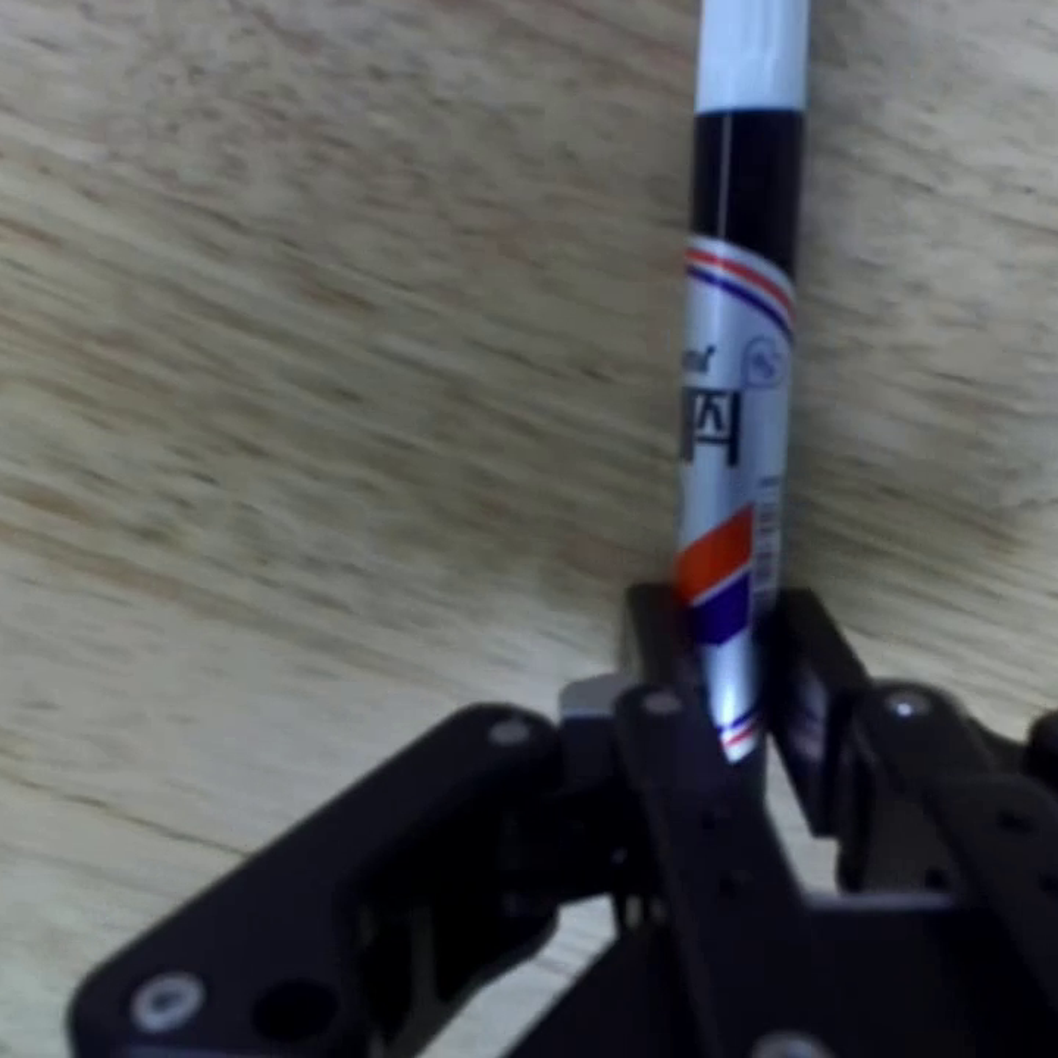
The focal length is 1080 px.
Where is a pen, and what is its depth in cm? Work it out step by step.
Pixel: (747, 435)
Opposite edges: (682, 376), (789, 381)
Size in the image = √((789 − 682)² + (381 − 376)²) = 107 px
Physical size ≈ 1.5 cm
Depth = focal length × physical size / size in the image = 1080 × 1.5 / 107 = 15.1 cm
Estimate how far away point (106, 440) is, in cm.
16.4
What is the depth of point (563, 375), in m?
0.164
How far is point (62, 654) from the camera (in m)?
0.173
